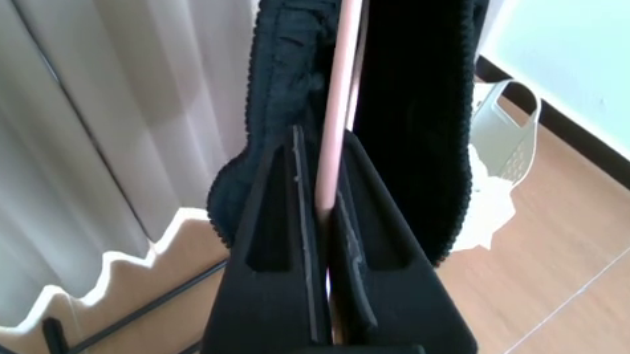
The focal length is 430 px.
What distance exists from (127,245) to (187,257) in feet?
0.601

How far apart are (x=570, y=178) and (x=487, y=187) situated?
674mm

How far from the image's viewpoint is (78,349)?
114.7cm

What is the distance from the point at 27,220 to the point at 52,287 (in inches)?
14.16

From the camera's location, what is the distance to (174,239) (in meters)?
1.375

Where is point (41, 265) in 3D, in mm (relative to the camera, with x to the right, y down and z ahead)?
(-727, 237, 1100)

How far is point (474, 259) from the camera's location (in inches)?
53.98

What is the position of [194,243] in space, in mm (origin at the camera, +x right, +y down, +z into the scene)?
(-389, 211, 1371)

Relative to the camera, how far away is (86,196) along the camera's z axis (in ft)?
3.385

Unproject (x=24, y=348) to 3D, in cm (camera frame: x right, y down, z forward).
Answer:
(-80.7, 47.7, 115.1)

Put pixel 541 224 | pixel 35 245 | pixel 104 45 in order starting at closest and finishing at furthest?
pixel 104 45 < pixel 35 245 < pixel 541 224

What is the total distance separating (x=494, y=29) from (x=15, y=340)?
73.84 inches

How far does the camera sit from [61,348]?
114.2 centimetres

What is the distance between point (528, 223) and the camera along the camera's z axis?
1453 mm

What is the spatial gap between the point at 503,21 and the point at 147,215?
4.602 ft

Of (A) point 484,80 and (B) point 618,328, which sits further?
(A) point 484,80

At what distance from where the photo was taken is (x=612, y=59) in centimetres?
135.2

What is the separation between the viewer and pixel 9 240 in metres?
0.971

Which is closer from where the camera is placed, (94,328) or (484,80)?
(94,328)

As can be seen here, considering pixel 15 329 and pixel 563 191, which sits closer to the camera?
pixel 15 329

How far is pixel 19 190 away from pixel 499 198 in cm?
110.4

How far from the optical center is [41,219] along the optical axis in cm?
98.3

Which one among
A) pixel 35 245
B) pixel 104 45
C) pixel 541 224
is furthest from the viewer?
pixel 541 224
